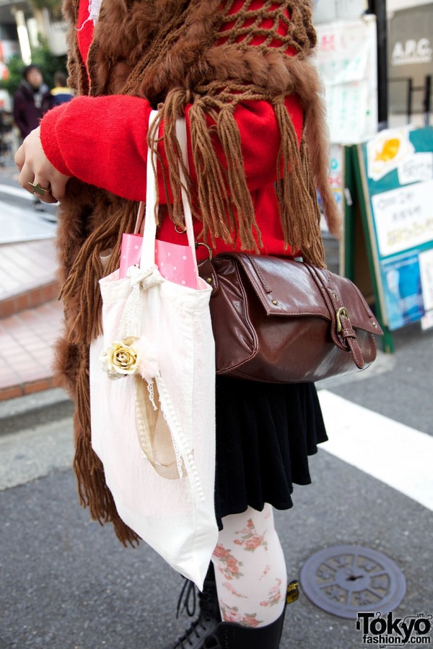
What's your best estimate of how long the white canvas tote bag seen at [159, 400] is? Report lengths in centimeters. A rough figure will do. Leave out the unit.
Answer: 60
Can the hand, opened 20 centimetres, get around the red sweater sleeve seen at [123, 143]?
Answer: yes
Say the depth of the brown leather shoulder bag seen at [286, 320]. Report lengths in centimeters. A rough figure will do. Leave out the unit.
Answer: 130
I need the actual distance from the brown leather shoulder bag seen at [286, 320] to the tote bag handle seen at [153, 197], not the on-screen one. Report lengths in centimeters. A rough figure will do. Leave out the unit.
Answer: 25
Work out how far the red sweater sleeve seen at [123, 143] is from the camera's viewpoint. Report lengths in centimeters. A rough figure will do. Leave out the unit.
Answer: 124
